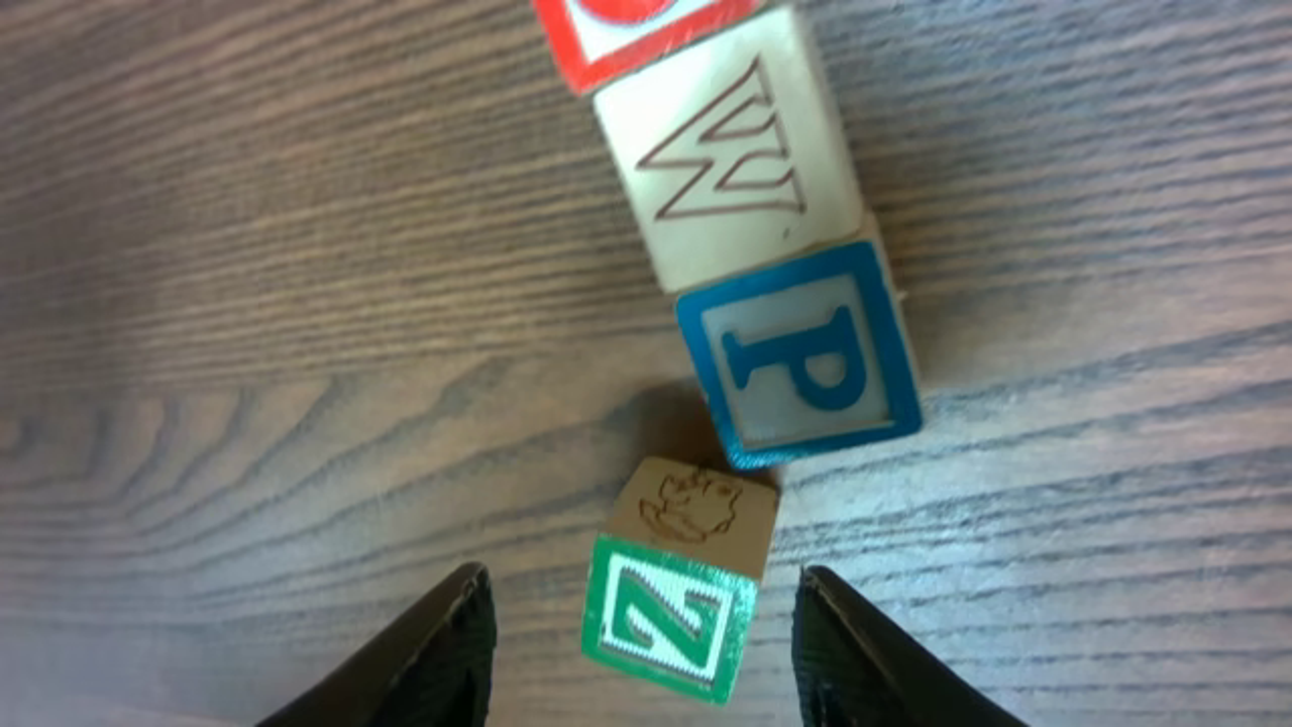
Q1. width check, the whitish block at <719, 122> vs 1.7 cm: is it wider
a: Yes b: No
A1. a

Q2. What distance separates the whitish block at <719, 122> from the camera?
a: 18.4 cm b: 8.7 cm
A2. b

